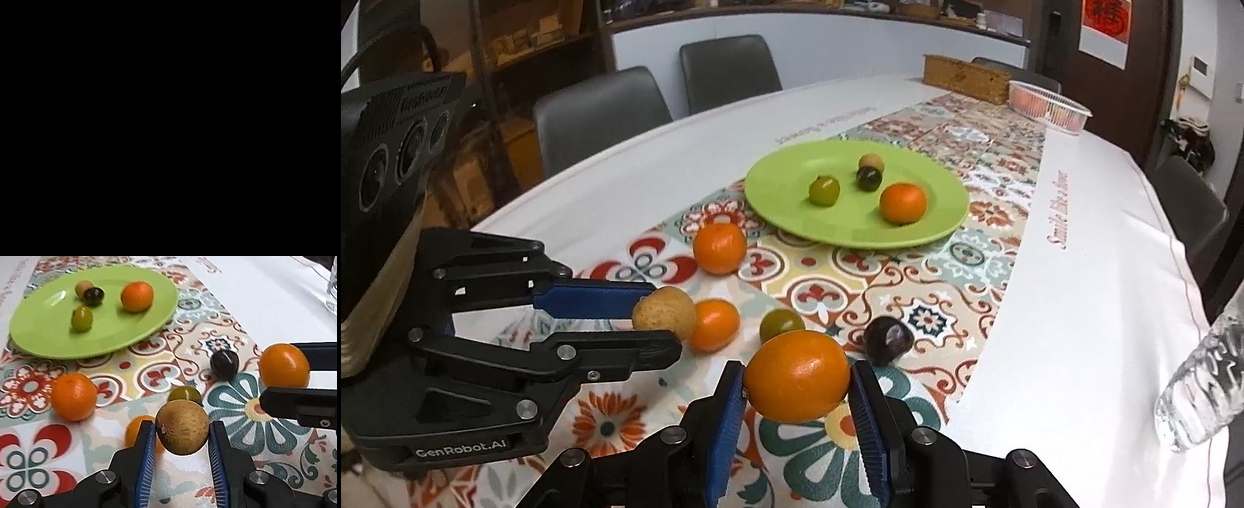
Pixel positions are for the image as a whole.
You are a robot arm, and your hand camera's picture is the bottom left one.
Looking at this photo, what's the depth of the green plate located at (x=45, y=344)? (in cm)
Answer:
The green plate located at (x=45, y=344) sits about 25.6 cm away.
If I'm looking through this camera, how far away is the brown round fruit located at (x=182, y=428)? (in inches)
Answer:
Roughly 4.4 in.
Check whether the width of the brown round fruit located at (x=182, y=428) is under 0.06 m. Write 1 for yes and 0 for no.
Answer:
1
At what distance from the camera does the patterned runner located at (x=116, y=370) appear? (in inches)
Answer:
It's roughly 9.8 in from the lens.
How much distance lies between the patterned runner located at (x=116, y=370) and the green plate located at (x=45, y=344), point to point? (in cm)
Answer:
About 8.9 cm apart.
